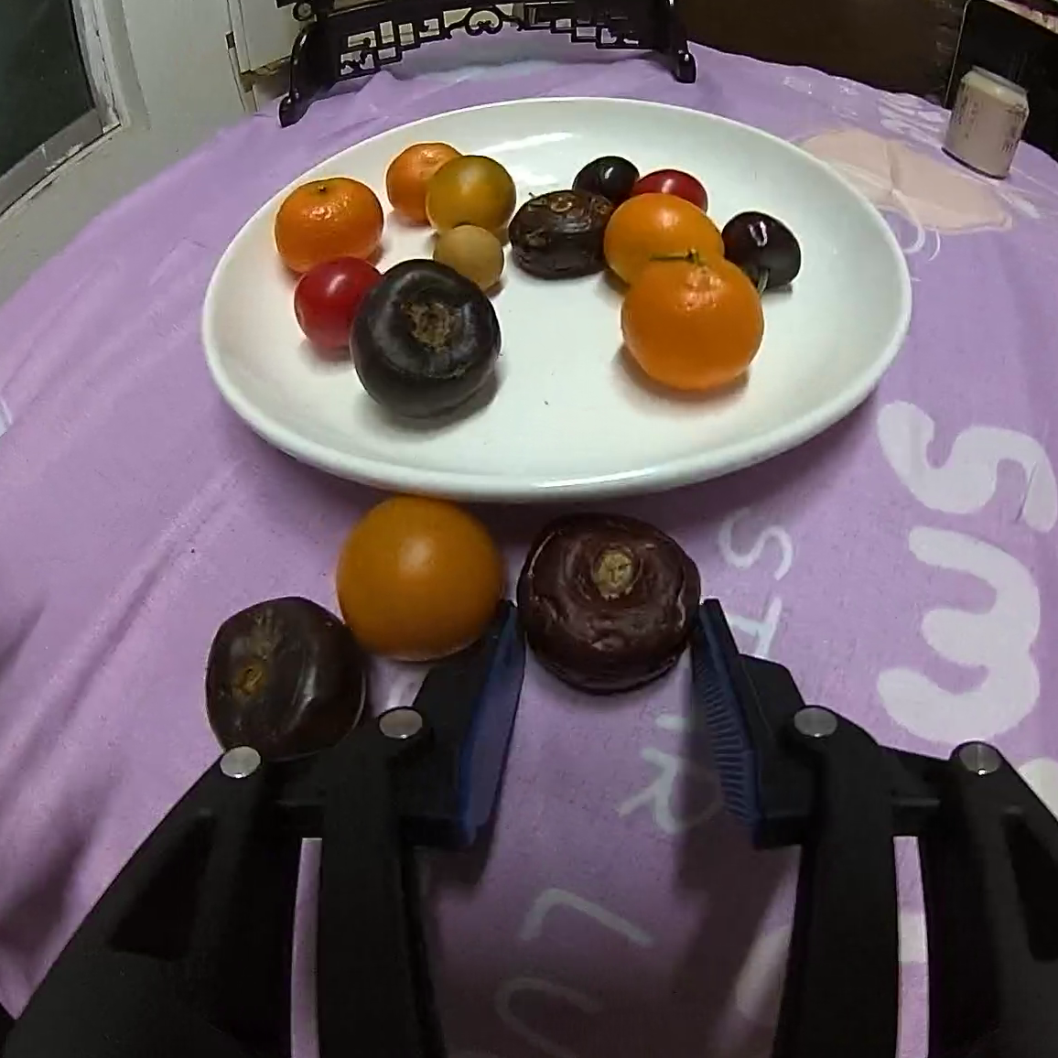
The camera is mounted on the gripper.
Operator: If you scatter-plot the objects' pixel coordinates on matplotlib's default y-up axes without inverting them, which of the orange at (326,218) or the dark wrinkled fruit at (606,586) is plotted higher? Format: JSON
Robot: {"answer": "the dark wrinkled fruit"}
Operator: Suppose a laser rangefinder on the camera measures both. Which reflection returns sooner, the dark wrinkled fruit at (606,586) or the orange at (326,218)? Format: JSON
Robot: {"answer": "the dark wrinkled fruit"}
